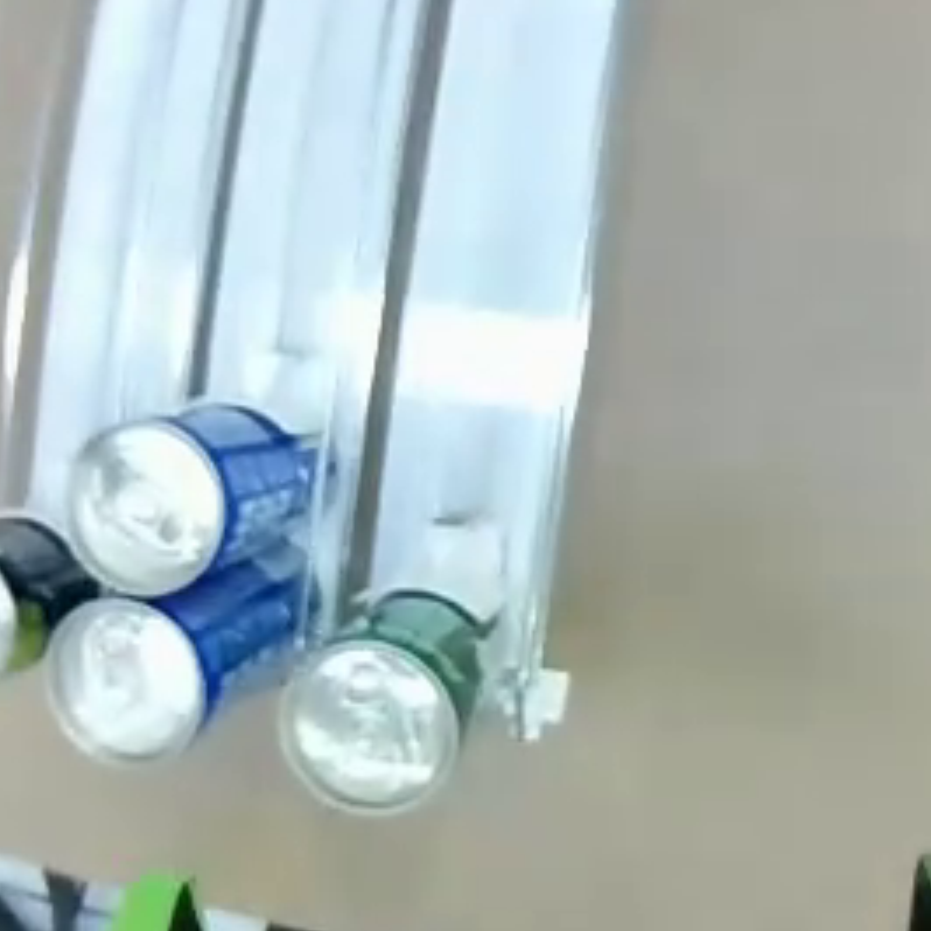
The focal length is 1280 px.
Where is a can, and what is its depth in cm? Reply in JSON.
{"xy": [187, 495], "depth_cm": 35.1}
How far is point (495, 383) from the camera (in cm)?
47.4
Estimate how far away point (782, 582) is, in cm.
48.2
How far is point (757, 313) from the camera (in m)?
0.47
